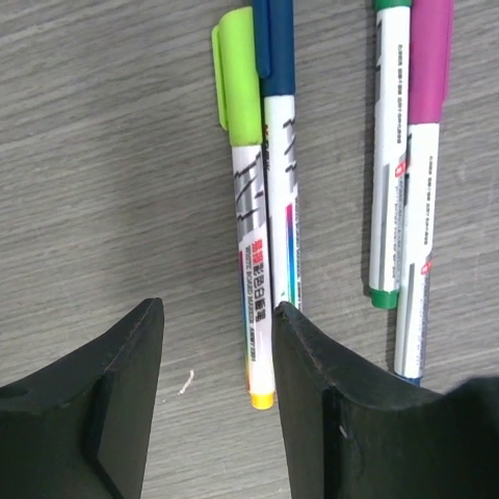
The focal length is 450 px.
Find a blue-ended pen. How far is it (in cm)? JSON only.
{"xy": [285, 285], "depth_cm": 16.0}
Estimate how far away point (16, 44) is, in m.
0.150
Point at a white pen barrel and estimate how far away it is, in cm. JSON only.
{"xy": [422, 132], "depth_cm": 14.5}
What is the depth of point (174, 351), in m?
0.177
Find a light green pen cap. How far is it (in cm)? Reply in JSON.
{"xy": [239, 104], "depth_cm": 14.4}
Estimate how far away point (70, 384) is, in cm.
7.8
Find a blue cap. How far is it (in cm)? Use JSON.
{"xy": [272, 42], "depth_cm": 13.9}
